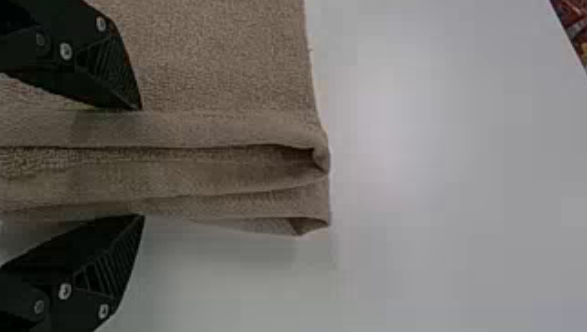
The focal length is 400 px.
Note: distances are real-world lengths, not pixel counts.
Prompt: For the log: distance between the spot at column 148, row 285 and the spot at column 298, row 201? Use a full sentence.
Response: The distance from the spot at column 148, row 285 to the spot at column 298, row 201 is 8.2cm.

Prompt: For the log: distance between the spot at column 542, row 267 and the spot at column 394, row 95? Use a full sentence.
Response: The distance from the spot at column 542, row 267 to the spot at column 394, row 95 is 15.7cm.

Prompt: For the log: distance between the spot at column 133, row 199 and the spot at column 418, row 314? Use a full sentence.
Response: The distance from the spot at column 133, row 199 to the spot at column 418, row 314 is 16.5cm.

